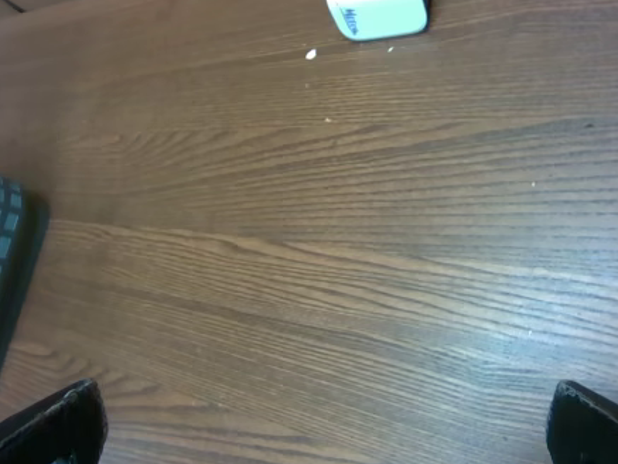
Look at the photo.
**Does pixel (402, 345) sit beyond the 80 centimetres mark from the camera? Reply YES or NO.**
NO.

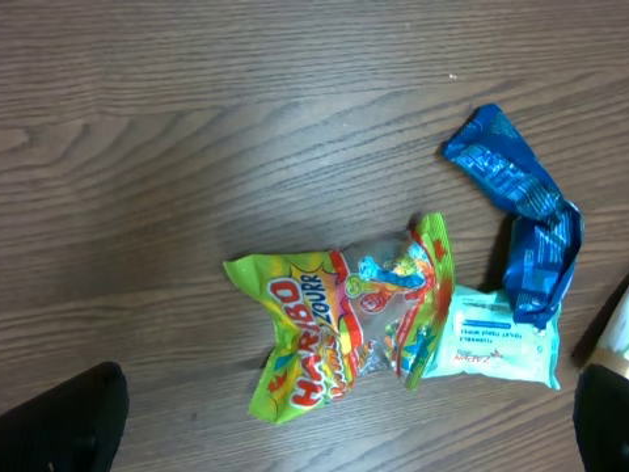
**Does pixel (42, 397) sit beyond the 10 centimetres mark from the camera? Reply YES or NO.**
NO.

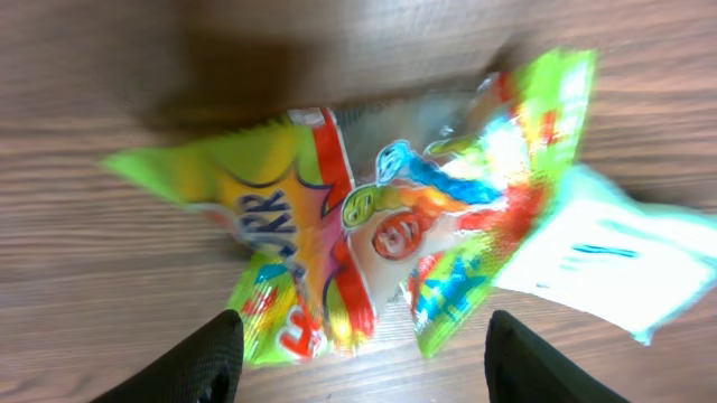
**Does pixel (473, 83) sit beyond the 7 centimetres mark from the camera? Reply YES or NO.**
YES.

